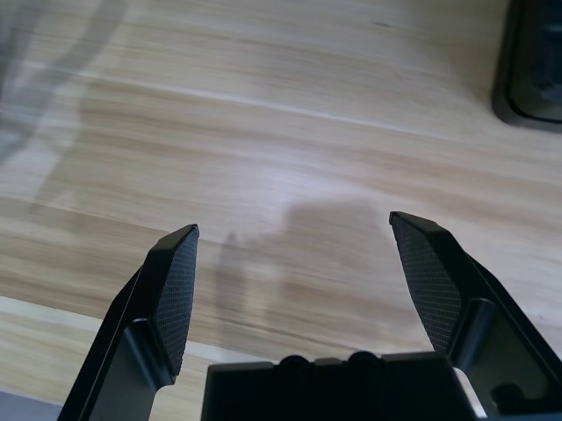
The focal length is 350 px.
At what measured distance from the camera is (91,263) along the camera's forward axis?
0.20 metres

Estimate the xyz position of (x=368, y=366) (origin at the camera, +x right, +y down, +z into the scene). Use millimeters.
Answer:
(18, 30, 67)

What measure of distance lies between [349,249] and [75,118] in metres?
0.18

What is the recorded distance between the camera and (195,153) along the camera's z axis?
201mm

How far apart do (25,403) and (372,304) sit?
203 millimetres

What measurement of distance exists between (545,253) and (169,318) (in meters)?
0.19

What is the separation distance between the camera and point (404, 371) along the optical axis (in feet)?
0.21

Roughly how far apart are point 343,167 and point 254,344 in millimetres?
109

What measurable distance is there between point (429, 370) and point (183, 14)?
0.707 ft

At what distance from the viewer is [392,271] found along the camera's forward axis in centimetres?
18.7

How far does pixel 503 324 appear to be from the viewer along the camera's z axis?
75mm

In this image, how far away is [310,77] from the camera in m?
0.20

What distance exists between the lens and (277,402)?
0.06 metres

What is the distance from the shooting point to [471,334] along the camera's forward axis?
8.2 cm

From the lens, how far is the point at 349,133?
7.62 inches

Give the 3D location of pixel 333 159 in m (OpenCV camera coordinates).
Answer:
(0.032, -0.029, 0.194)

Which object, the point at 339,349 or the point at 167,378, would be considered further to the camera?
the point at 339,349

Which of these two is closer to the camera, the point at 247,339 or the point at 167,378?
the point at 167,378

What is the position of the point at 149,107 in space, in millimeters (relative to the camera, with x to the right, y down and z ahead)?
(-75, -61, 203)
